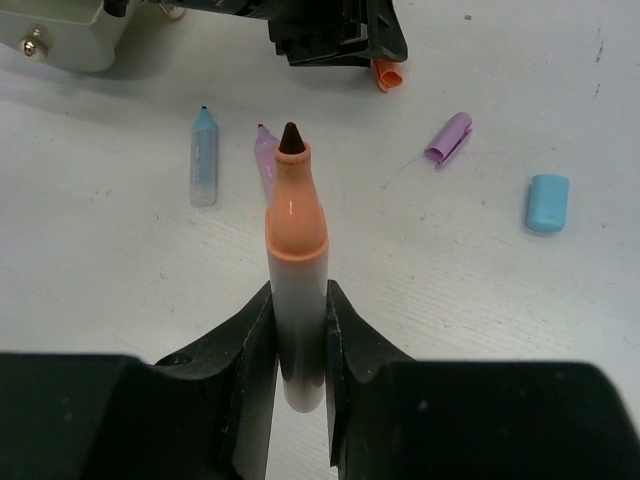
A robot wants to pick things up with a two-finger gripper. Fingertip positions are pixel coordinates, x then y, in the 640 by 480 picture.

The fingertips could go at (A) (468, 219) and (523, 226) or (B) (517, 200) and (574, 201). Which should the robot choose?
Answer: B

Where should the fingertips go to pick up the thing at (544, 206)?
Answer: [[511, 201], [579, 211]]

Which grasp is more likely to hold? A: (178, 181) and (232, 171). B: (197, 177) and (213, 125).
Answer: A

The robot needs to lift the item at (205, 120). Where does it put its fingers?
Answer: [[183, 163], [229, 157]]

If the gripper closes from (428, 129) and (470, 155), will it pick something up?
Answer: Yes

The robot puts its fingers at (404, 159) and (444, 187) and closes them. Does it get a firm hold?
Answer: No

